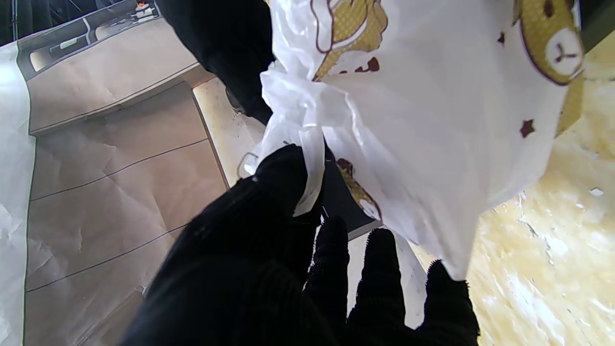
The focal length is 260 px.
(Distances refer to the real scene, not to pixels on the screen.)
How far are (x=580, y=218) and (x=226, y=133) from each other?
2.415 feet

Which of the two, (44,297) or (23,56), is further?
(23,56)

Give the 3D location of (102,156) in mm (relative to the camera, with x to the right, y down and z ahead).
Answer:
(-562, -58, 724)

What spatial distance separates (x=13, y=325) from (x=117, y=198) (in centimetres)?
30.6

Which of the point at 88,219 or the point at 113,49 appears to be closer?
the point at 88,219

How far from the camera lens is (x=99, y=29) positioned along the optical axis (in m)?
0.857

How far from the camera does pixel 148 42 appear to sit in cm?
83.6

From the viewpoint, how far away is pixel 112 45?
838 millimetres

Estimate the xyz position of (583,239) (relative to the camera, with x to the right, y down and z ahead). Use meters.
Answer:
(0.192, 0.043, 0.178)

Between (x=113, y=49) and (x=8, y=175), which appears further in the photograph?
(x=113, y=49)

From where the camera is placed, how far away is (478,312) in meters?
0.376

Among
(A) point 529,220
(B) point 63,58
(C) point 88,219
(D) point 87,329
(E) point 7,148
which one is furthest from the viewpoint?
(B) point 63,58

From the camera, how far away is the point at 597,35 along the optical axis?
118 millimetres

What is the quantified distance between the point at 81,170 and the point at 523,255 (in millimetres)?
937

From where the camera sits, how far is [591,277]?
183 mm

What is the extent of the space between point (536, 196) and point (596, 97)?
0.089 meters

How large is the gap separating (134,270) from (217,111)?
47.7 centimetres

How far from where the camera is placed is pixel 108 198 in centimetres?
65.9

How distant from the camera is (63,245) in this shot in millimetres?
598

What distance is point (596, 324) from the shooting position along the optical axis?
19.5 cm

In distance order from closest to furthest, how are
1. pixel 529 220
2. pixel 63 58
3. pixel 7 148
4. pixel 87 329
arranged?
pixel 529 220
pixel 87 329
pixel 7 148
pixel 63 58

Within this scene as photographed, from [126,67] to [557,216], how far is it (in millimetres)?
1063

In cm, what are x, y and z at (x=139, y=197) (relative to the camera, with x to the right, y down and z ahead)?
(-41.7, 5.0, 65.7)
